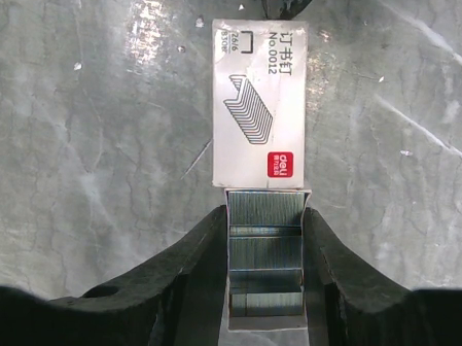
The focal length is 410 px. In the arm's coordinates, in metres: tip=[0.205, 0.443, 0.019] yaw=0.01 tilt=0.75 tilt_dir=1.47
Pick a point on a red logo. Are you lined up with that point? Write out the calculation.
Red logo: pixel (279, 161)
Going straight down, the gripper lands at: (264, 220)
Gap right in the picture ≈ 0.005 m
Gap up in the picture ≈ 0.022 m
Picture right, in the arm's axes = (cos(yaw), sin(yaw)) = (cos(0.01), sin(0.01)) = (1.000, 0.010)
Picture up, in the arm's axes = (-sin(yaw), cos(yaw)) = (-0.010, 1.000)
Move = gap right × picture right + gap up × picture up = 0.005 × (1.000, 0.010) + 0.022 × (-0.010, 1.000) = (0.005, 0.022) m
New position = tip + move = (0.205, 0.443) + (0.005, 0.022) = (0.210, 0.465) m
Length of the move = √(0.005² + 0.022²) = 0.023 m
Lined up (within 0.02 m)? 0.023 ≥ 0.02, so no
